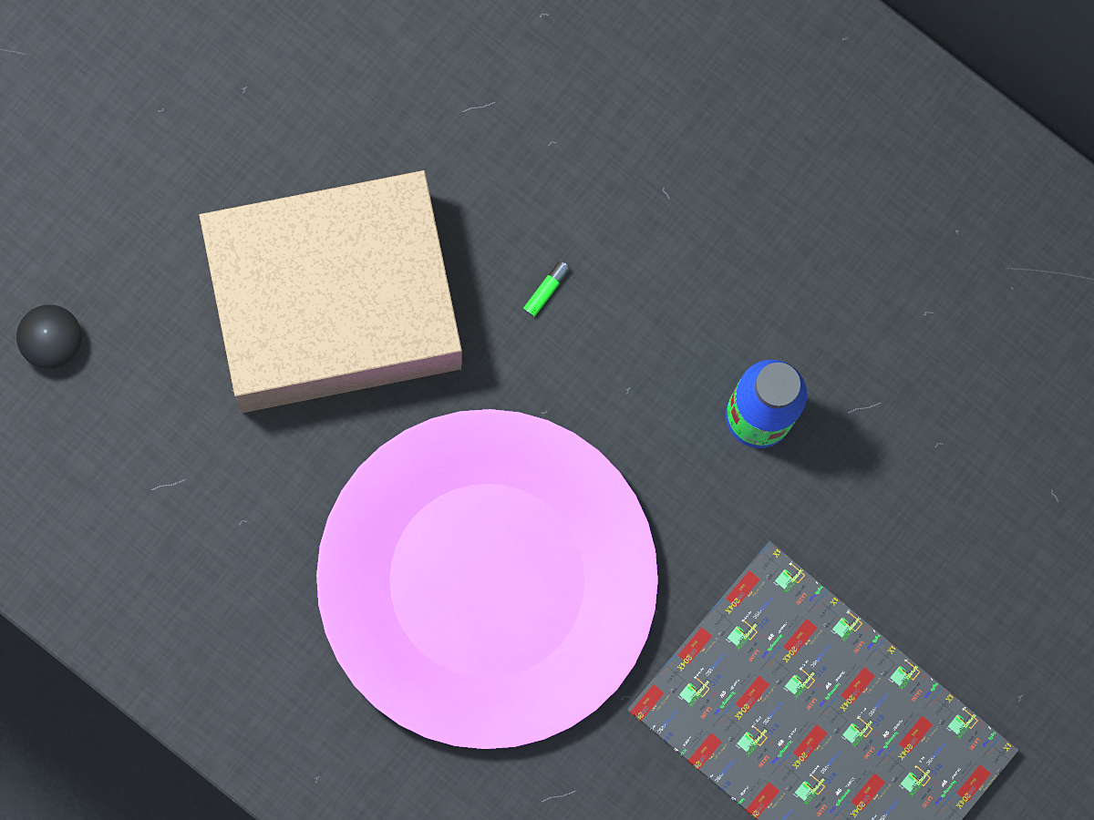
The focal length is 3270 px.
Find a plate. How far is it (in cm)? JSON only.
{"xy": [487, 579], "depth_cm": 234.0}
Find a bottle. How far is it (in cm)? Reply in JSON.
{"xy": [766, 404], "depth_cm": 223.6}
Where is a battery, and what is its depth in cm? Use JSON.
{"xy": [546, 289], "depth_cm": 236.8}
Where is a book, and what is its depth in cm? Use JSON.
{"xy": [816, 710], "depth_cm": 232.5}
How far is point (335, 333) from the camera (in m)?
2.29
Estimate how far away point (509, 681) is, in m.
2.33
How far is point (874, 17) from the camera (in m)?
2.42
